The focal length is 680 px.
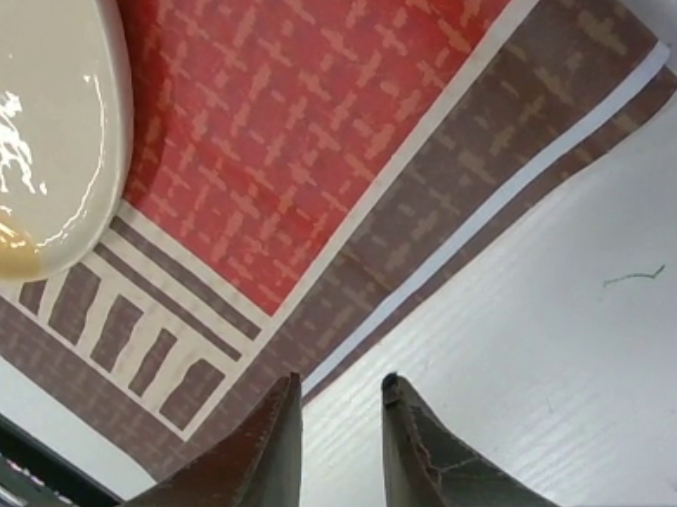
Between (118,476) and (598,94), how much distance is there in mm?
330

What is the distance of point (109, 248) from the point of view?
264mm

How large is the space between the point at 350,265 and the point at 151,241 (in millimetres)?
81

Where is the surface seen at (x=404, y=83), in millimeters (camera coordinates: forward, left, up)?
(179, -17, 44)

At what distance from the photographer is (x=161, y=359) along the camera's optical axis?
0.29 metres

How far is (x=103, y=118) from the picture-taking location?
0.21m

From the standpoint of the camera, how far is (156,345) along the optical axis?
0.938 ft

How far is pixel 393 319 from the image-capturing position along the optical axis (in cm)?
22.4

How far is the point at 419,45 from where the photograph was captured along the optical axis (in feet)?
0.56

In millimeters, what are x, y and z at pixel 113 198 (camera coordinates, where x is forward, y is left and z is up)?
(229, 75, 18)

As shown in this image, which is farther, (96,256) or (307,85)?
(96,256)

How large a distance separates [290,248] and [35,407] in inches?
8.77

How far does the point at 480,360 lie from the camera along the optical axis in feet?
0.73

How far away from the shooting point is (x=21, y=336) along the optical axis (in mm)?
324

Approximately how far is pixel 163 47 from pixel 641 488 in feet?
0.69

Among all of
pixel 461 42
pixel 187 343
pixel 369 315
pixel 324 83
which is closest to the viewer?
pixel 461 42

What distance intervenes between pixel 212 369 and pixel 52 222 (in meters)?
0.08

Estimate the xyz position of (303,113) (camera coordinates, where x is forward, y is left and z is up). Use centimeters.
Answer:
(19.6, 1.0, 4.0)

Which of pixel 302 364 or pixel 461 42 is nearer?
pixel 461 42

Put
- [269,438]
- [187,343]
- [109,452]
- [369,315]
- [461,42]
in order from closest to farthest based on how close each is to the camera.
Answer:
[269,438]
[461,42]
[369,315]
[187,343]
[109,452]

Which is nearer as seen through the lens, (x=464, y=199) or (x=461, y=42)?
(x=461, y=42)

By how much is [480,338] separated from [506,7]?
0.348 feet

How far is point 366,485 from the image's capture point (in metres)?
0.28
